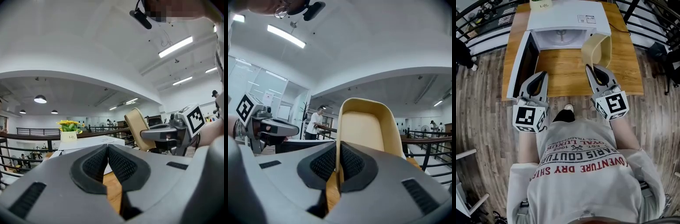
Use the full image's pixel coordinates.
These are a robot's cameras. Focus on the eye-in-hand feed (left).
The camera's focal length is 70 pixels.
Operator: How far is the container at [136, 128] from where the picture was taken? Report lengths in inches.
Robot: 7.7 inches
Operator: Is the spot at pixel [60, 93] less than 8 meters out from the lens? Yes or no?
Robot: Yes
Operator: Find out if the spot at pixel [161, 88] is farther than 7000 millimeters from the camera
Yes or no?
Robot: No
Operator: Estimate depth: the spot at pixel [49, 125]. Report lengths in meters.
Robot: 3.699 meters
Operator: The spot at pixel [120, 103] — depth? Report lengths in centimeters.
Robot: 551.1 centimeters
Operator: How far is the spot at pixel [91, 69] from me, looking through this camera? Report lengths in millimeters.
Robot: 1327 millimeters
